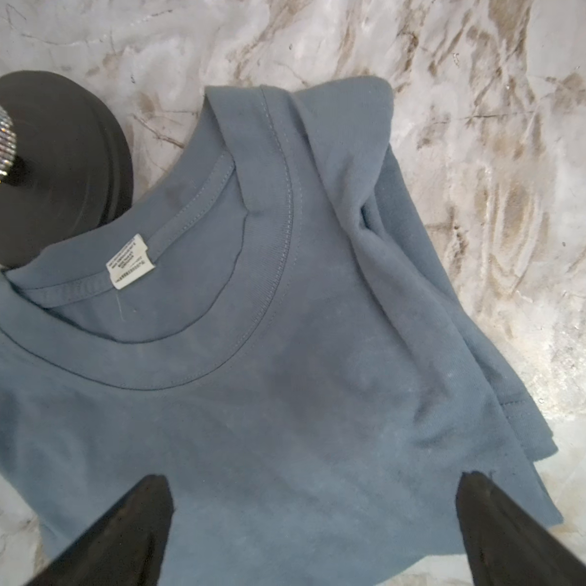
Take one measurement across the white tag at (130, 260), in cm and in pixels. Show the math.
Physical size ≈ 2.5 cm
Endpoints: (109, 274), (148, 249)
Size in the image = √((148 - 109)² + (274 - 249)²) = 46 px
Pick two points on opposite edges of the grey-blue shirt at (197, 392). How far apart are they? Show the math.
Physical size ≈ 25.9 cm
Endpoints: (9, 481), (447, 276)
Size in the image = √((447 - 9)² + (481 - 276)²) = 484 px
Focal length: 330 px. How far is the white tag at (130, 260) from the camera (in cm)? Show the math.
Depth = focal length · physical size / size in the image = 330 · 2.5 / 46 = 17.9 cm
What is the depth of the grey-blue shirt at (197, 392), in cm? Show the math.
Depth = focal length · physical size / size in the image = 330 · 25.9 / 484 = 17.7 cm
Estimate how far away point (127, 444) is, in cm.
18.2
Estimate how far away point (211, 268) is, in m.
0.171
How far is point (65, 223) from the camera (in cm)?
18.0
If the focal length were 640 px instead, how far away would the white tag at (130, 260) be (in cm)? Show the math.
Depth = focal length · physical size / size in the image = 640 · 2.5 / 46 = 34.8 cm
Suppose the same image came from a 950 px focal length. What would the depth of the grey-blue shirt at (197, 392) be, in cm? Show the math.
Depth = focal length · physical size / size in the image = 950 · 25.9 / 484 = 50.8 cm
